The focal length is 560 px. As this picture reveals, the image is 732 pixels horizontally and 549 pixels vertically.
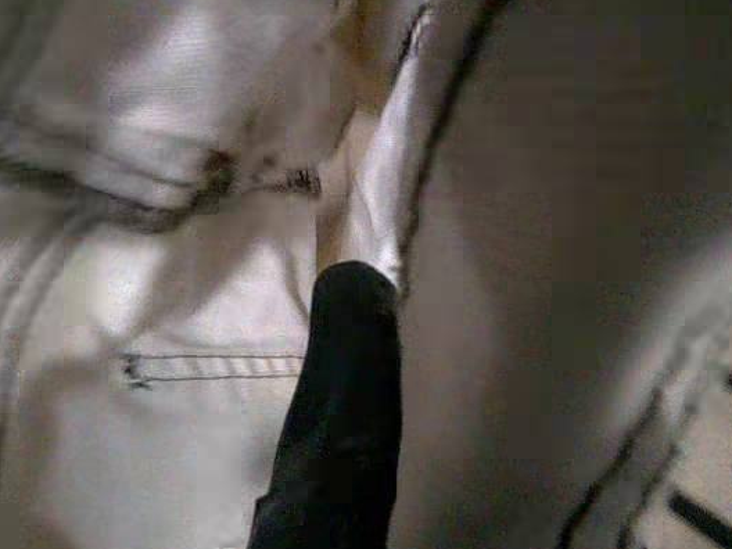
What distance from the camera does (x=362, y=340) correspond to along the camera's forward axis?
7.4cm

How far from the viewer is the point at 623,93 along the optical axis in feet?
0.233

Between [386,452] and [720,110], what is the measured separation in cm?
4.9

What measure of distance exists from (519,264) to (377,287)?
0.032 m

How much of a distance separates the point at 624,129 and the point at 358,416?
1.97 inches

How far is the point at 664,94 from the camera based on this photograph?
0.068 metres

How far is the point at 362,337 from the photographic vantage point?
0.242 ft

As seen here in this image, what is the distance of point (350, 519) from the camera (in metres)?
0.063

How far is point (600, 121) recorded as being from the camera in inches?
2.88

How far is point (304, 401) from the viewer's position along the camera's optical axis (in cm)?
7.1

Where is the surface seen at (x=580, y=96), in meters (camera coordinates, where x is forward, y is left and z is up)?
(0.074, -0.029, 0.024)

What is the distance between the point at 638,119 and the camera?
7.0 cm

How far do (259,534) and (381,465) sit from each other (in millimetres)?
15

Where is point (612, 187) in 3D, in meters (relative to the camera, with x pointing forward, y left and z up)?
(0.073, -0.033, 0.012)

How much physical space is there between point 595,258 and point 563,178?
30 millimetres

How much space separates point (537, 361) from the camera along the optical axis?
0.055 m

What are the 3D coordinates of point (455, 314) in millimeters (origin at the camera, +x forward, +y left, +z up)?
(60, -9, -4)
